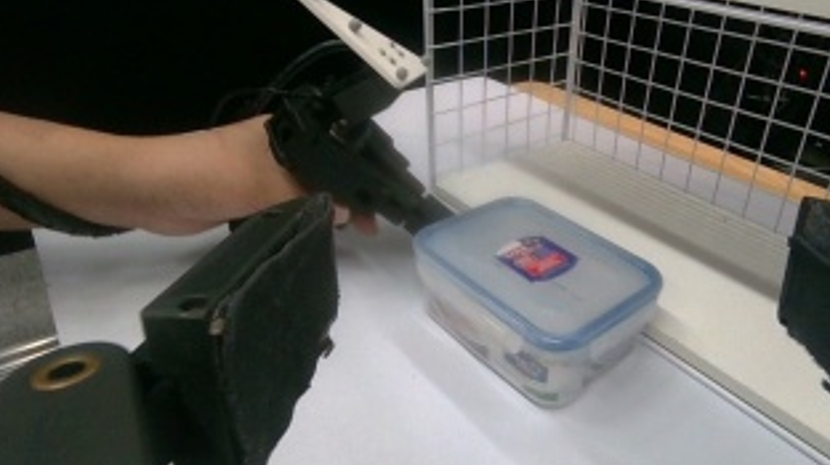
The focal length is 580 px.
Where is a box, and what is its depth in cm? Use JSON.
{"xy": [544, 293], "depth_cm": 28.8}
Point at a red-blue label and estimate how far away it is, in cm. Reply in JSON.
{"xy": [536, 259], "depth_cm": 31.5}
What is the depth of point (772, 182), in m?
0.502
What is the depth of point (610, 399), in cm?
29.6
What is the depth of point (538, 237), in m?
0.334
